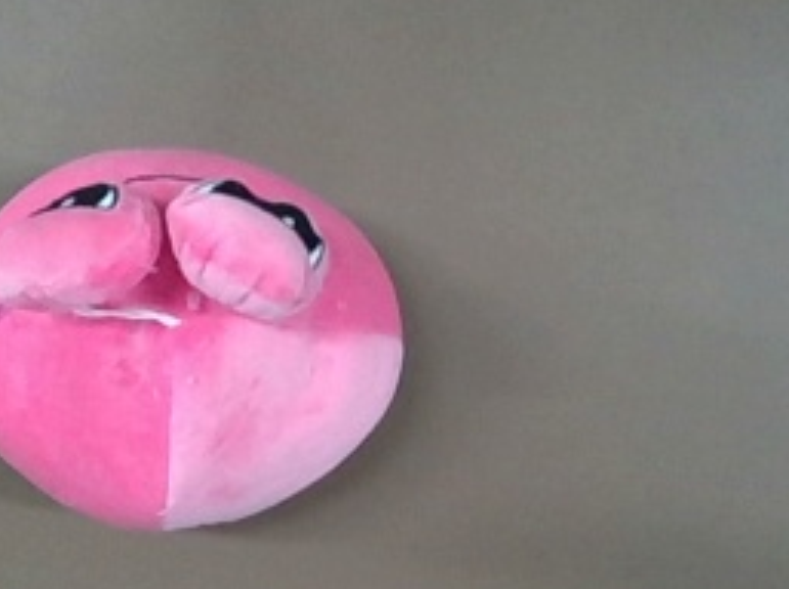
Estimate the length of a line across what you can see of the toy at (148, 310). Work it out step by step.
Physical size ≈ 16.6 cm
Opposite edges: (24, 187), (317, 479)
Size in pixels = √((317 − 24)² + (479 − 187)²) = 414 px
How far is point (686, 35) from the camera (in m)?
0.550
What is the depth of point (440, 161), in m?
0.555
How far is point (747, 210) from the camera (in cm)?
55.8
